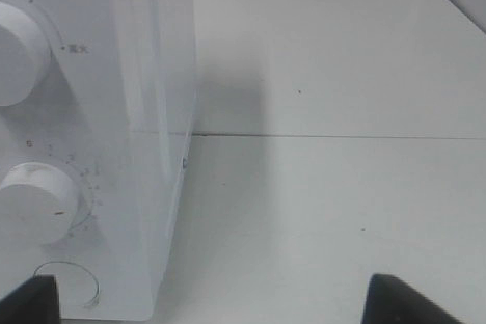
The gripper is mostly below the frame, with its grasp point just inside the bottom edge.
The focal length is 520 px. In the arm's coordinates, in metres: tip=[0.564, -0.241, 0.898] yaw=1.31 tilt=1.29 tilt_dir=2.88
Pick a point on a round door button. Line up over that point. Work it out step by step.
Round door button: at (69, 281)
Spot straight below the gripper: below the image
Gap right in the image ≈ -0.074 m
Gap up in the image ≈ 0.119 m
Image right, in the arm's axes = (cos(yaw), sin(yaw)) = (cos(1.31), sin(1.31)) = (0.258, 0.966)
Image up, in the arm's axes = (-sin(yaw), cos(yaw)) = (-0.966, 0.258)
Move = gap right * image right + gap up * image up = -0.074 * (0.258, 0.966) + 0.119 * (-0.966, 0.258) = (-0.134, -0.041) m
New position = tip + move = (0.564, -0.241) + (-0.134, -0.041) = (0.430, -0.282) m
Distance to move = sqrt((-0.134)^2 + (-0.041)^2) = 0.140 m
Lined up before the move (within 0.02 m)? 0.140 >= 0.02, so no
